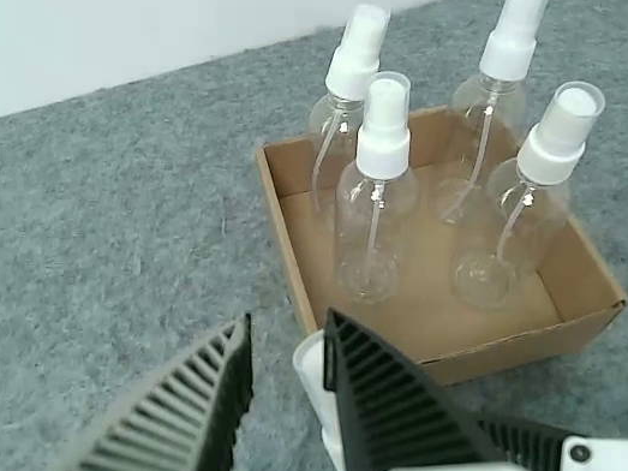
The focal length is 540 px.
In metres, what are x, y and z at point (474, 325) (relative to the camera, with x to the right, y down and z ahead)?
(0.084, 0.047, 0.282)

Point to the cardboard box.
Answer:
[289,227]

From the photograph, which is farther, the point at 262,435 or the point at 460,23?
the point at 460,23

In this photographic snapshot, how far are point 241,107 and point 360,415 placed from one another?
0.30 meters

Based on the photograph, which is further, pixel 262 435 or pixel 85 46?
pixel 85 46

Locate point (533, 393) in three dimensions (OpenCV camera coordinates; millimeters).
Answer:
(106, 76, 261)

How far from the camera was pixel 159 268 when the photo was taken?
30.7 cm

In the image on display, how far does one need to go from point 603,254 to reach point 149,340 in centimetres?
24.8

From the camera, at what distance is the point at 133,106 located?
0.36m

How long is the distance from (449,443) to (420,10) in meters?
0.38

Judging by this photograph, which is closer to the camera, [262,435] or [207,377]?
[207,377]

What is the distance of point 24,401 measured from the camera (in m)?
0.28

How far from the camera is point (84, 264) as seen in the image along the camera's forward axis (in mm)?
310

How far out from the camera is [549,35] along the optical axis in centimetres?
37.6

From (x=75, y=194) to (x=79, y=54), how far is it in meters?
0.14

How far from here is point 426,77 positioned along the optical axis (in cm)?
36.8

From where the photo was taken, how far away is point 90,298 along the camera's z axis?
0.986 feet

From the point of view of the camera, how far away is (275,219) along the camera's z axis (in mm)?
282
